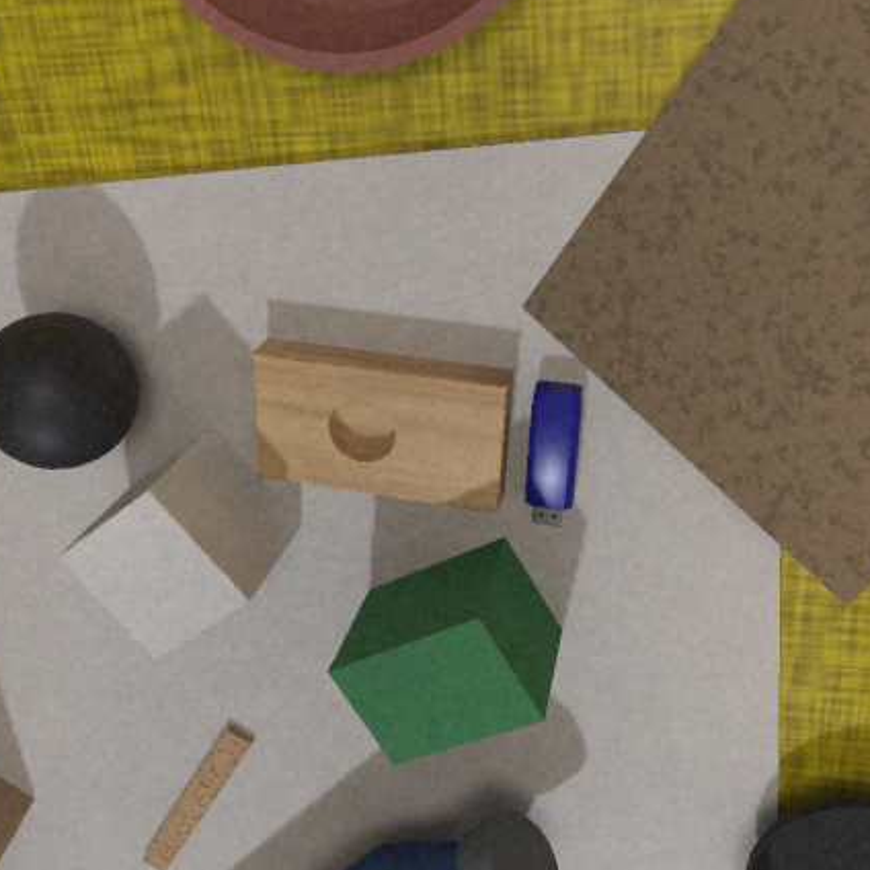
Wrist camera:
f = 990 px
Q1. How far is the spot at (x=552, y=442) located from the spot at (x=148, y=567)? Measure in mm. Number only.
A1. 113

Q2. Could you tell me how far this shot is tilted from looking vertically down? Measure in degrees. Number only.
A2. 29

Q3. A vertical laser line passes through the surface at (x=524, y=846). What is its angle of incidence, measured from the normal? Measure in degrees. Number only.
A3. 90

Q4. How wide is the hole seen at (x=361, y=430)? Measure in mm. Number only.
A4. 19

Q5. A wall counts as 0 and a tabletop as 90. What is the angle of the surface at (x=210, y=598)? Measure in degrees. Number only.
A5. 90

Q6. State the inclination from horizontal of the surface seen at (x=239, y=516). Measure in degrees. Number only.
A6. 90

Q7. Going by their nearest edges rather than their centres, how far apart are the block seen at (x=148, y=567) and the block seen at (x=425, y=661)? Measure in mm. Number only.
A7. 29

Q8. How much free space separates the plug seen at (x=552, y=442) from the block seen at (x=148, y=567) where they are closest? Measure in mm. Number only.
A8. 71

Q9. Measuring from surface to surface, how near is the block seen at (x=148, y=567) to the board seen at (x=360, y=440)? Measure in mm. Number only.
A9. 8

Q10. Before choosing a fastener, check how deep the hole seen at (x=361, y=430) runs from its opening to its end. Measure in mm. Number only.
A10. 5

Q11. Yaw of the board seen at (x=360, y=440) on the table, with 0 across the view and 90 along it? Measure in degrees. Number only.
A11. 2

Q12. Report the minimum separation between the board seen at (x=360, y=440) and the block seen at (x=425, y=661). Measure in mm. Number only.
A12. 14

